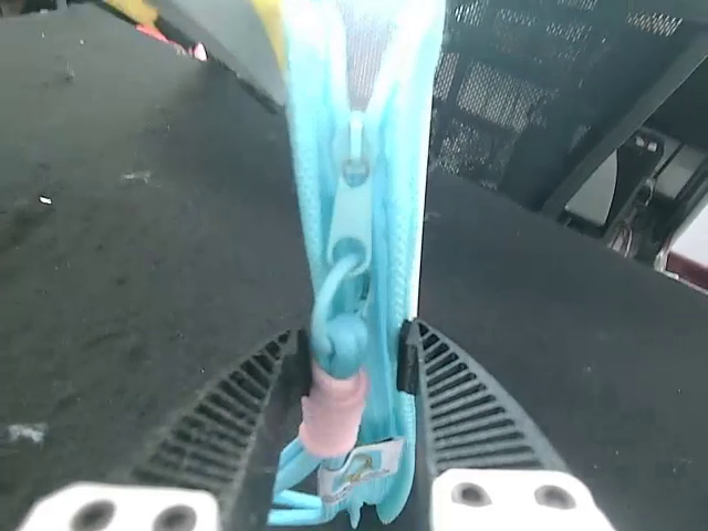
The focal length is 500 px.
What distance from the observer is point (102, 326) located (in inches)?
10.93

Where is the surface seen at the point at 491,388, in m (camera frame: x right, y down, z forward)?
(0.029, 0.026, 0.103)

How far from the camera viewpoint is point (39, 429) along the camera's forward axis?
0.767ft

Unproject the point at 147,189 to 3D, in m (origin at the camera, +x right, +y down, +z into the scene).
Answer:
(-0.146, -0.052, 0.366)

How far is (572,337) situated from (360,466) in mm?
205

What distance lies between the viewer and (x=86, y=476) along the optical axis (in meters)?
0.22

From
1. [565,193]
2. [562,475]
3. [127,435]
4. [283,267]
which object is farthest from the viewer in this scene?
[565,193]

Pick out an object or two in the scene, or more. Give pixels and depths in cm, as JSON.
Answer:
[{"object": "zipper slider", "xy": [352, 221], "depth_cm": 12.3}]

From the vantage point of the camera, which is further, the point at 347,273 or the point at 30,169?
the point at 30,169

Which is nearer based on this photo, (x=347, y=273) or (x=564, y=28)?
(x=347, y=273)

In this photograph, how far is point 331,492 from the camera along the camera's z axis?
16.1cm

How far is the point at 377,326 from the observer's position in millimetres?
139

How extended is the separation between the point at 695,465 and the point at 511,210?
208mm

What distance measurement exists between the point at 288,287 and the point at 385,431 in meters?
0.17

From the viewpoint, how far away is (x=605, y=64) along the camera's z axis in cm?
40.2

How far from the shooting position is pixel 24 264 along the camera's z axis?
0.30 metres

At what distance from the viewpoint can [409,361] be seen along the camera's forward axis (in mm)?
123

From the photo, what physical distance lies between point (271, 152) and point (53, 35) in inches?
11.66
